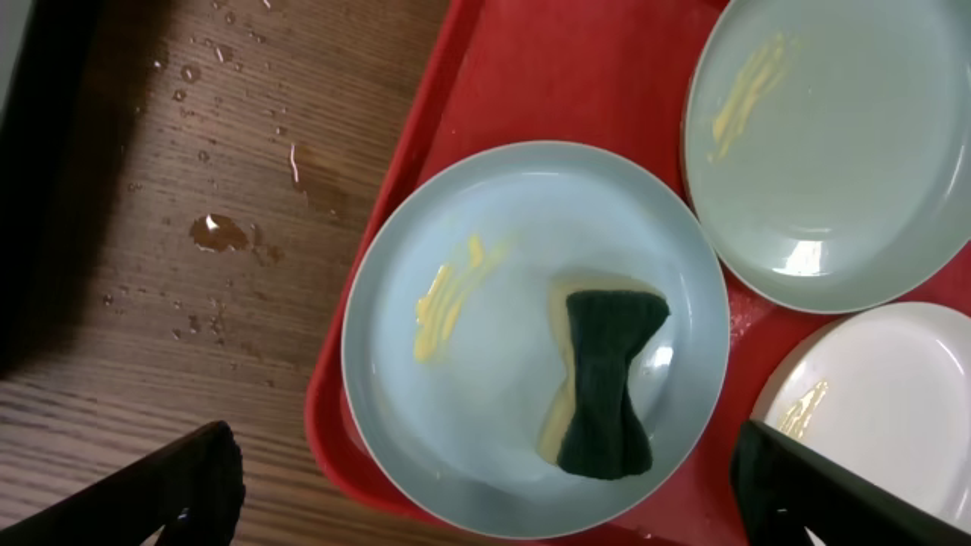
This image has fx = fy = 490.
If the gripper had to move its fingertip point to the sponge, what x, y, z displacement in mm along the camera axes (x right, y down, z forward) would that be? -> (54, -13, 124)
